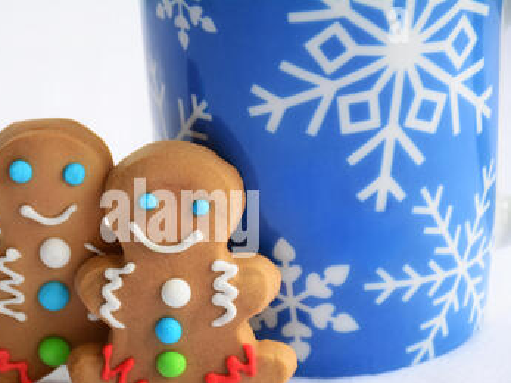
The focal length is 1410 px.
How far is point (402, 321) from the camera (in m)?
0.346
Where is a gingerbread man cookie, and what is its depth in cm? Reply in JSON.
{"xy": [177, 295], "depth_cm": 32.7}
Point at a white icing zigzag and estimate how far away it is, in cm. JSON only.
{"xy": [11, 286], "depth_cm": 34.0}
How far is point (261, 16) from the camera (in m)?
0.323
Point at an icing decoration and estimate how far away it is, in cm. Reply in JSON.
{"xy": [167, 249], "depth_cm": 32.5}
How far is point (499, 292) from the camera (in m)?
0.394
